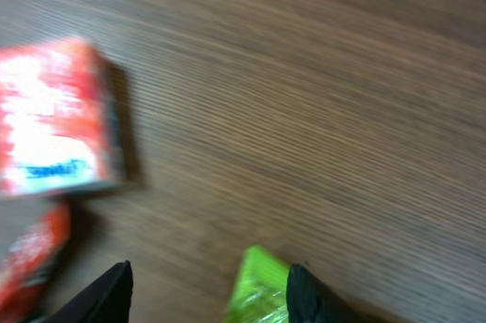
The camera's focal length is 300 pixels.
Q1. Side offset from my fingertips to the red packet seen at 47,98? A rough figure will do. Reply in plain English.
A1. The lateral offset of the red packet seen at 47,98 from the gripper fingertips is 8 centimetres left.

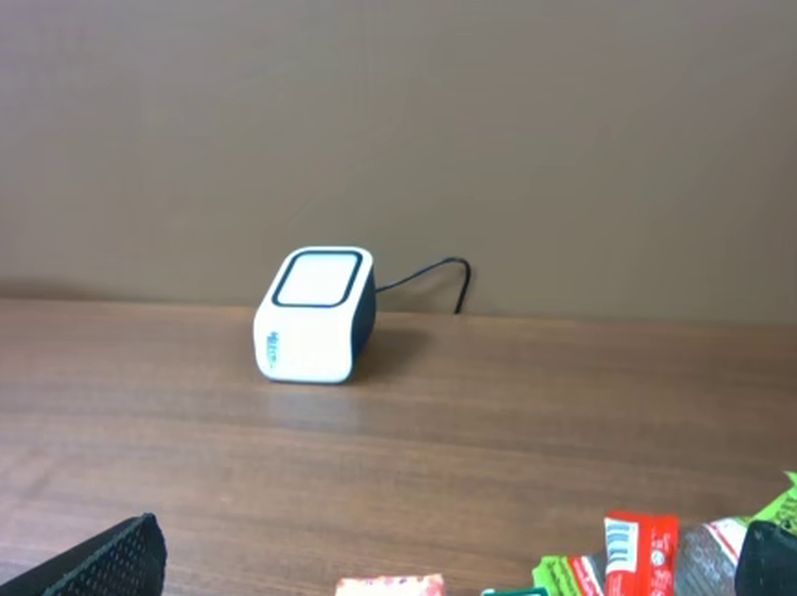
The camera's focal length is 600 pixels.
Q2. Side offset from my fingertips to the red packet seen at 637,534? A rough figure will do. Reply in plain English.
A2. The lateral offset of the red packet seen at 637,534 from the gripper fingertips is 9 centimetres right.

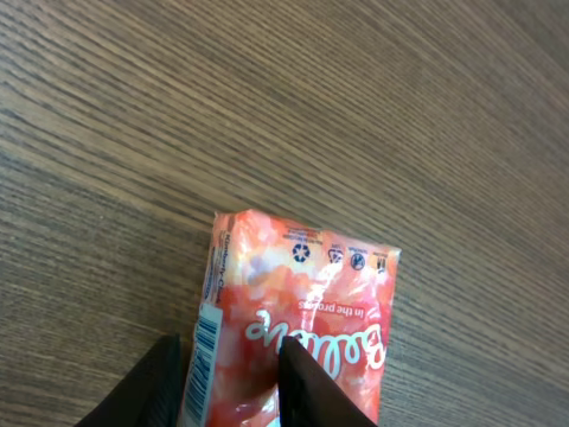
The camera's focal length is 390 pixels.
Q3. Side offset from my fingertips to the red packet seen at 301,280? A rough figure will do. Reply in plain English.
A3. The lateral offset of the red packet seen at 301,280 from the gripper fingertips is 2 centimetres right.

